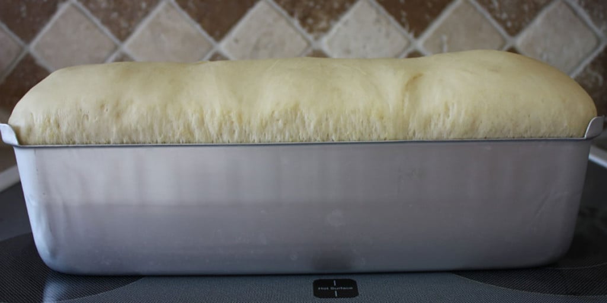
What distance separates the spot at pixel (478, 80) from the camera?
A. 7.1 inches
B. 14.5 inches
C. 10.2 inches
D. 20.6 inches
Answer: B
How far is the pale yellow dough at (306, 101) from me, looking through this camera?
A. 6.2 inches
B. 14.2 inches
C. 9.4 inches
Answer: B
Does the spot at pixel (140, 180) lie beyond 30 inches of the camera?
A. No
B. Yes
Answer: A
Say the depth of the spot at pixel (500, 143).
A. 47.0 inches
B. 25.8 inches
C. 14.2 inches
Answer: C
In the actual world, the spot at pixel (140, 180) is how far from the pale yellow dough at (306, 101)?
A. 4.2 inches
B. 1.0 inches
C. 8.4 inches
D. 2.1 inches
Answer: A
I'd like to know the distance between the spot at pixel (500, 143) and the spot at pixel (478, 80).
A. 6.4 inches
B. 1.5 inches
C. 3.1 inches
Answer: B
